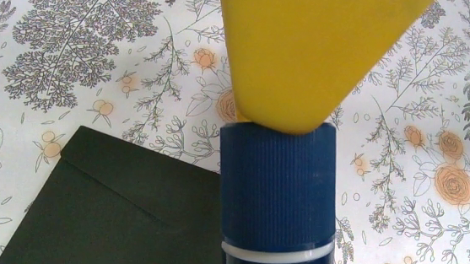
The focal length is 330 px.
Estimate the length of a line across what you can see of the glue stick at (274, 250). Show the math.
Actual size ≈ 2.3 cm
Endpoints: (222, 250), (333, 250)
Size in pixels = 333 − 222 = 111 px
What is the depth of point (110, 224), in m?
0.220
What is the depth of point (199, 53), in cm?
28.6
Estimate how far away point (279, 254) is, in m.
0.062
